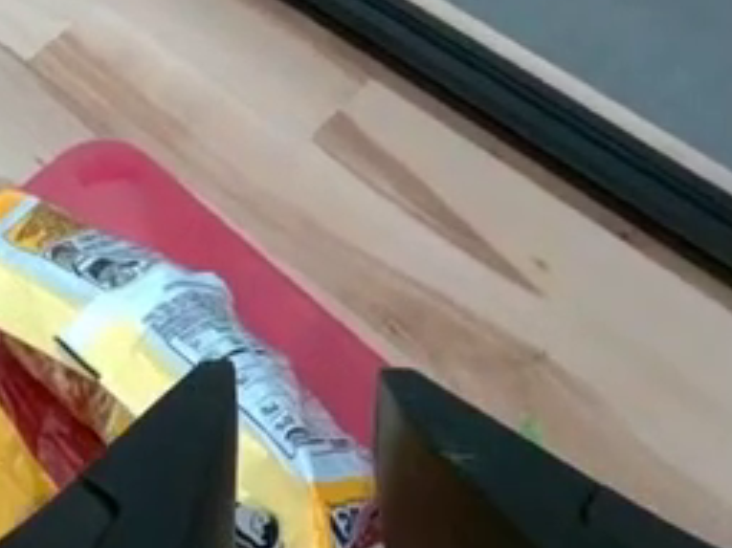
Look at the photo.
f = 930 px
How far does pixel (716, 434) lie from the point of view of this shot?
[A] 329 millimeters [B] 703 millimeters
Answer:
A
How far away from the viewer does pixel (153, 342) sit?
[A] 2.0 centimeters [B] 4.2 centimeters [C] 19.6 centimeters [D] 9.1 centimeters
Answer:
C
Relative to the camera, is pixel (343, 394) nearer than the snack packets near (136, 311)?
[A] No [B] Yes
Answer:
A
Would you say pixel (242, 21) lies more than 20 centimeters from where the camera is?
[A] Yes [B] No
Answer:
A
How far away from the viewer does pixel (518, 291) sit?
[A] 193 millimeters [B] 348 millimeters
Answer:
B
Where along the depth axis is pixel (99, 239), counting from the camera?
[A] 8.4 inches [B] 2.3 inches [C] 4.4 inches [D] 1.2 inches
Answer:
A
